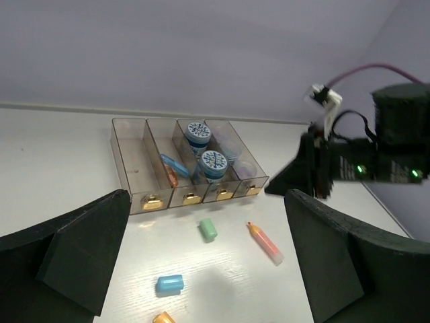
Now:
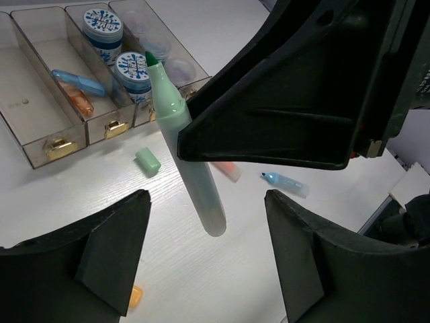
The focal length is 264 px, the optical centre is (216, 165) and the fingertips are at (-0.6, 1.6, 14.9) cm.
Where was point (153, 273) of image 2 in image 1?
[192, 319]
